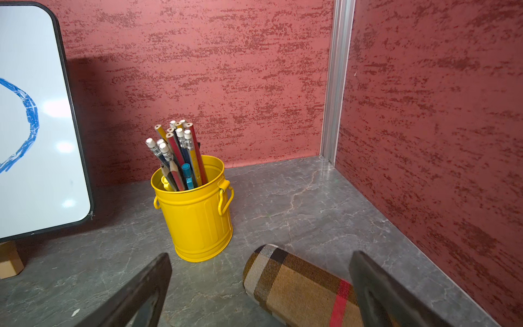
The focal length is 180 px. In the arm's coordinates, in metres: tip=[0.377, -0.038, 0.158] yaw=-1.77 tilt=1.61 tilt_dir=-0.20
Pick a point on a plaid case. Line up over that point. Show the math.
Plaid case: pixel (297, 286)
Where the gripper would land: below the image
Gap right in the image ≈ 0.030 m
Gap up in the image ≈ 0.058 m
Image right, in the arm's axes = (cos(yaw), sin(yaw)) = (cos(-1.77), sin(-1.77)) = (-0.198, -0.980)
Image up, in the arm's axes = (-sin(yaw), cos(yaw)) = (0.980, -0.198)
Move = gap right × image right + gap up × image up = 0.030 × (-0.198, -0.980) + 0.058 × (0.980, -0.198) = (0.051, -0.041) m
Target = tip + move = (0.377, -0.038) + (0.051, -0.041) = (0.428, -0.079) m
Distance to move = √(0.051² + (-0.041)²) = 0.065 m
Lined up already (within 0.02 m)? 0.065 ≥ 0.02, so no
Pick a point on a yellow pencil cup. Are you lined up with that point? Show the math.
Yellow pencil cup: pixel (197, 214)
Where the gripper would land: below the image
Gap right in the image ≈ -0.083 m
Gap up in the image ≈ 0.116 m
Image right, in the arm's axes = (cos(yaw), sin(yaw)) = (cos(-1.77), sin(-1.77)) = (-0.198, -0.980)
Image up, in the arm's axes = (-sin(yaw), cos(yaw)) = (0.980, -0.198)
Move = gap right × image right + gap up × image up = -0.083 × (-0.198, -0.980) + 0.116 × (0.980, -0.198) = (0.130, 0.058) m
Target = tip + move = (0.377, -0.038) + (0.130, 0.058) = (0.507, 0.020) m
Distance to move = √(0.130² + 0.058²) = 0.142 m
Lined up (within 0.02 m)? 0.142 ≥ 0.02, so no
